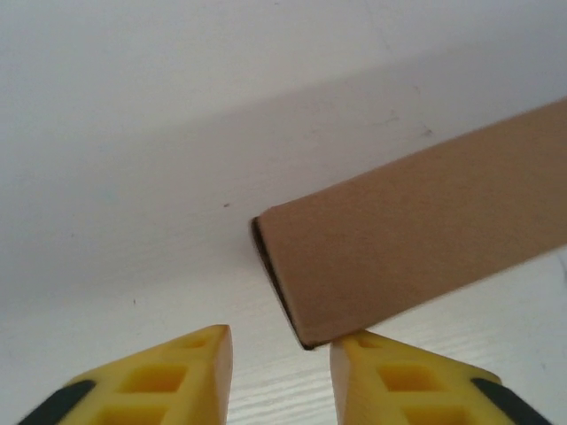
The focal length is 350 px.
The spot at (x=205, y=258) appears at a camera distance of 0.196 metres.
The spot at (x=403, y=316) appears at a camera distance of 0.198 metres.
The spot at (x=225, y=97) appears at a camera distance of 0.203 metres.
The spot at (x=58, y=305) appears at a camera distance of 0.191 metres.
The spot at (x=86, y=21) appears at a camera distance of 0.203 metres.
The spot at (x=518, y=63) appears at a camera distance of 0.212 metres.
